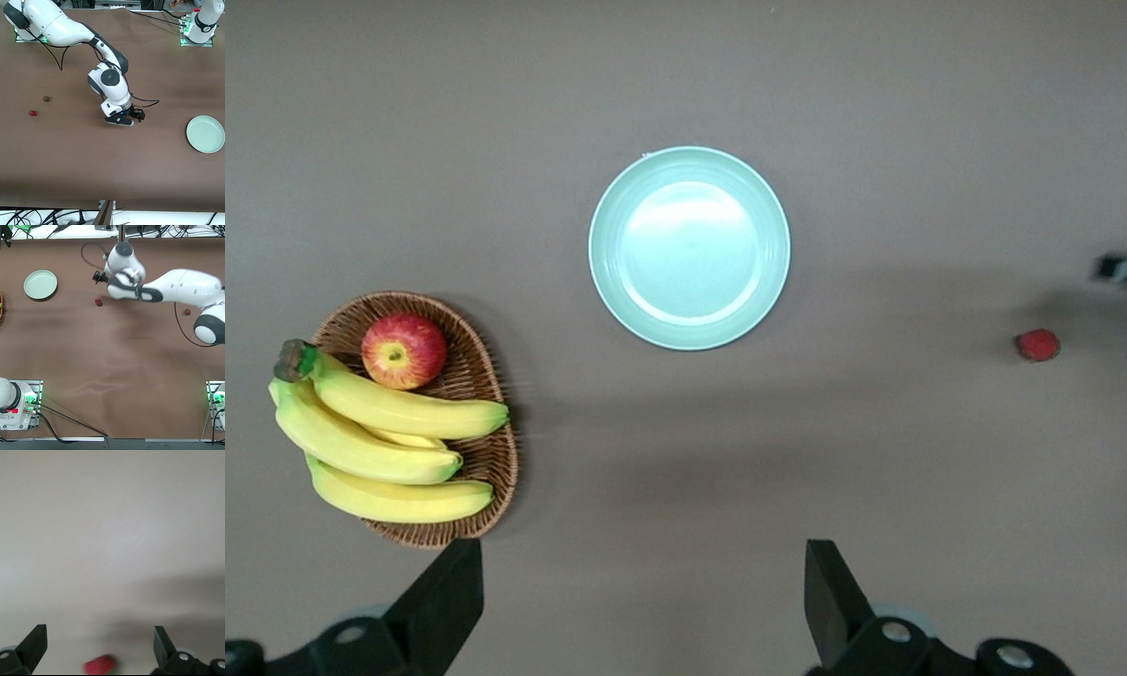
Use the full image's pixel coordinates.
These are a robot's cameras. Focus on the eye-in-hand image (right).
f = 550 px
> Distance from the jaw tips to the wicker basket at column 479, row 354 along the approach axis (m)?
0.393 metres
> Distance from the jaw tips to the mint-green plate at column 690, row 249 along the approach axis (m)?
0.399 metres
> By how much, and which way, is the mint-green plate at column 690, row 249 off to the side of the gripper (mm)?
20 millimetres to the right
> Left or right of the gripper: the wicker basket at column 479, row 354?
left
